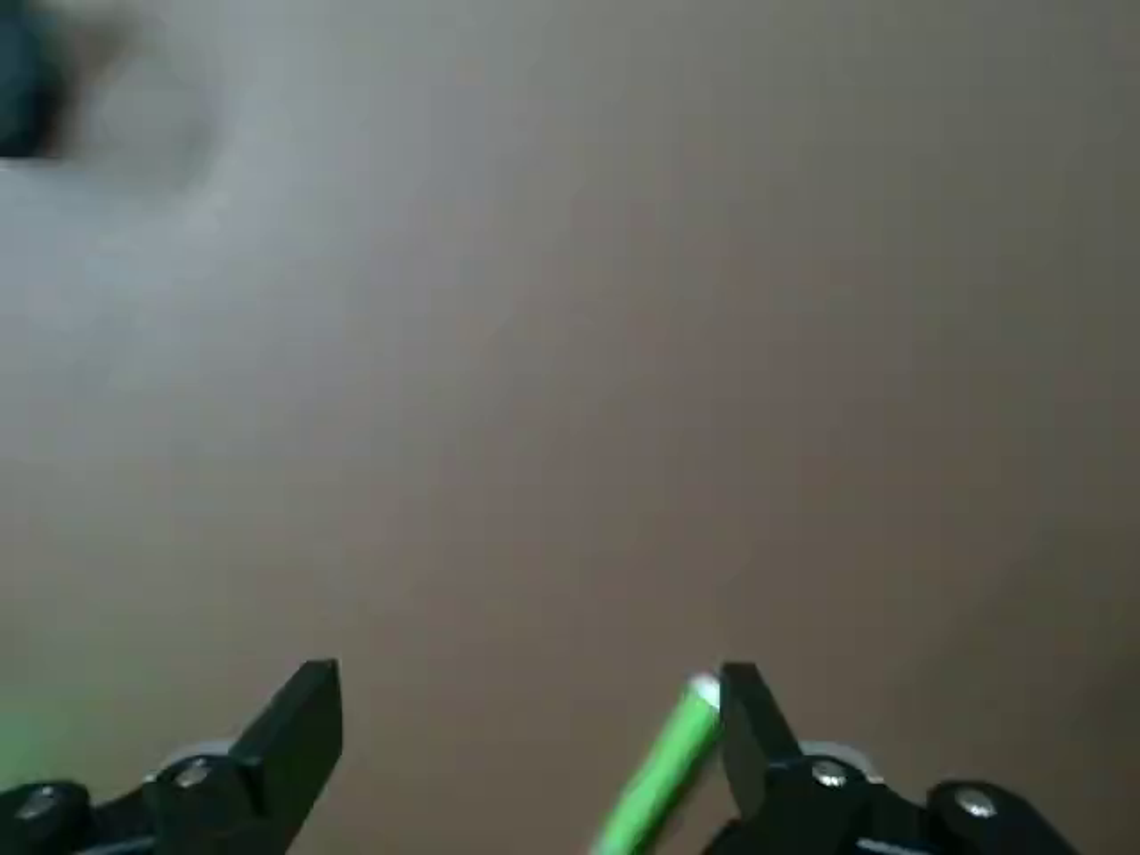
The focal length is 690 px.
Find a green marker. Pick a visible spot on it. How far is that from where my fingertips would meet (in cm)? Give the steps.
Where the fingertips would meet: pixel (534, 672), depth ≈ 15.6 cm
Green marker: pixel (686, 740), depth ≈ 31.3 cm
Ahead = object depth − fingertip depth = 31.3 − 15.6 = 15.7 cm
Right of the fingertips ≈ 6.1 cm
Down from the fingertips ≈ 8.7 cm
Distance = √(ahead² + right² + down²) = √(15.7² + 6.1² + 8.7²) = 19.0 cm
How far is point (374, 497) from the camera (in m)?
0.332
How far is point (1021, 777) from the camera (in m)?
0.287
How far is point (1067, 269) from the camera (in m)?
0.254
